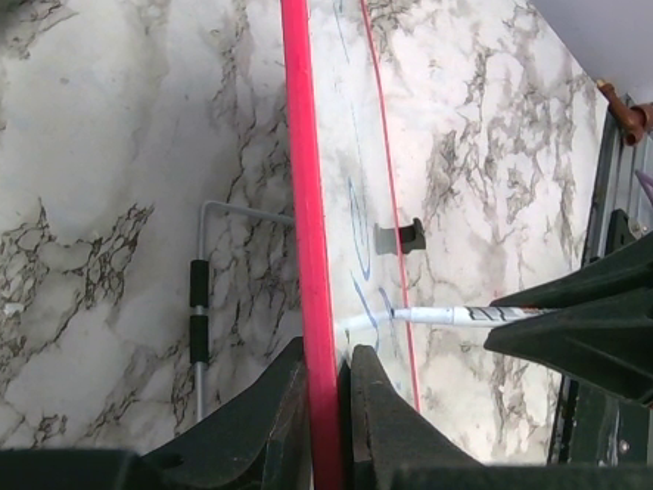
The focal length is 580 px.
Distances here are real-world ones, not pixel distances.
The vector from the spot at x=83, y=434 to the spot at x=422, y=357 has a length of 240 mm.
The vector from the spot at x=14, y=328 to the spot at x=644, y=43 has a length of 778 mm.
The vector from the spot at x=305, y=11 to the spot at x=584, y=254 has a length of 554 mm.
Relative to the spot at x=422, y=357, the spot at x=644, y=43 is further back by 309 mm.
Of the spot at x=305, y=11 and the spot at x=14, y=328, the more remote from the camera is the spot at x=14, y=328.
